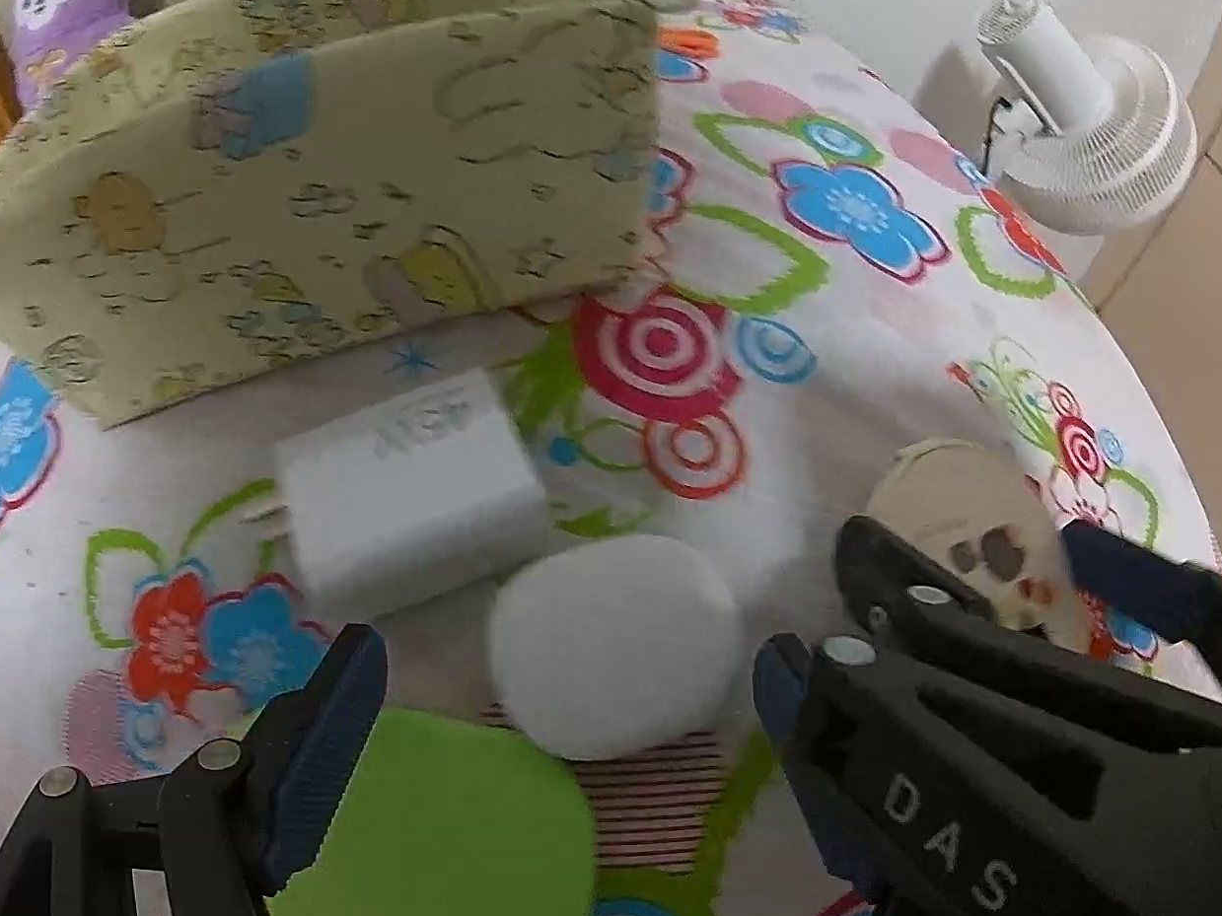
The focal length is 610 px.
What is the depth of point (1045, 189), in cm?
43.5
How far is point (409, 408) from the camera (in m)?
0.14
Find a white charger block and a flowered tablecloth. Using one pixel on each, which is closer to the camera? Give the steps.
White charger block: pixel (411, 506), depth ≈ 12.7 cm
Flowered tablecloth: pixel (855, 299), depth ≈ 19.3 cm
Comparison: 12.7 < 19.3
Closer to the camera: white charger block
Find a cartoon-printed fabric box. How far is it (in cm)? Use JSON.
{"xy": [323, 200], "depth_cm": 12.5}
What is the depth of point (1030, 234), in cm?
22.9
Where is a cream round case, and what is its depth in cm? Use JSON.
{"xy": [954, 506], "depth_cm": 12.9}
